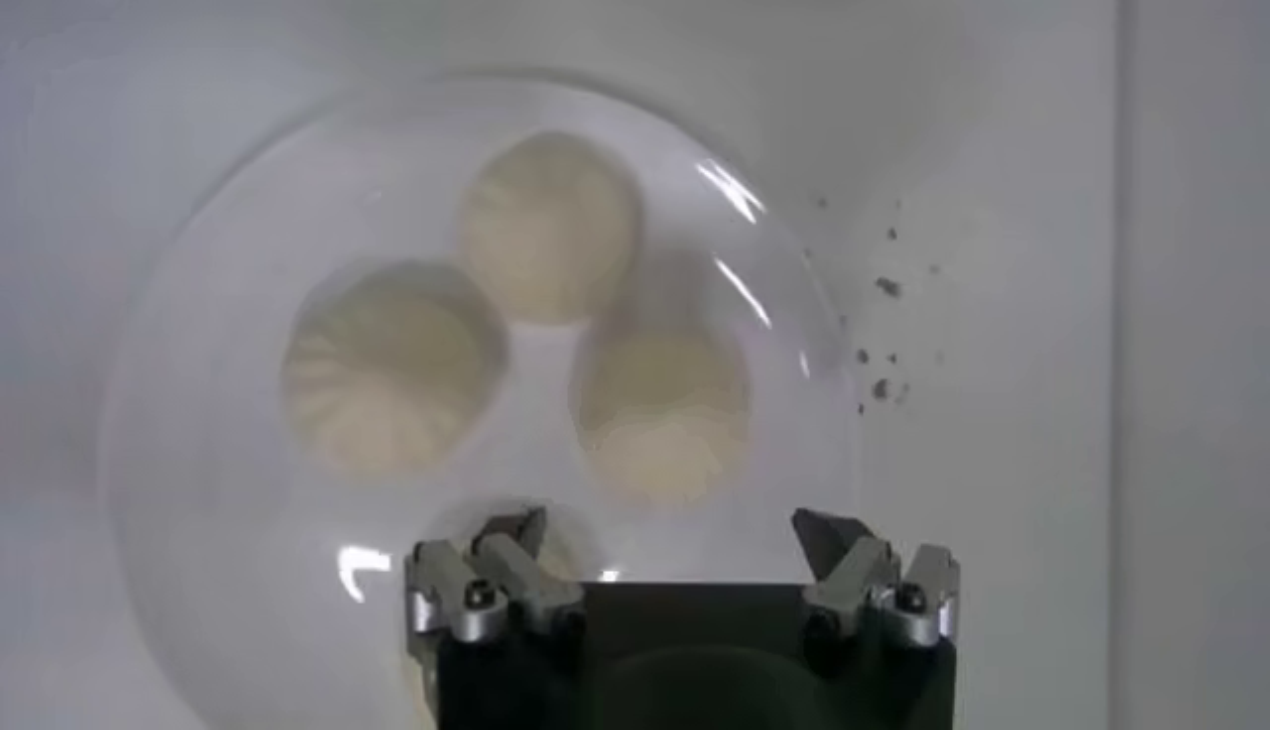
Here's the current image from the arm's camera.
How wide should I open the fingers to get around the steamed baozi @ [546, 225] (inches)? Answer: 3.2 inches
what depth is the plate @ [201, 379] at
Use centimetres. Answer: 26.4 centimetres
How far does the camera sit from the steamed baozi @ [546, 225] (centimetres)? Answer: 30.4 centimetres
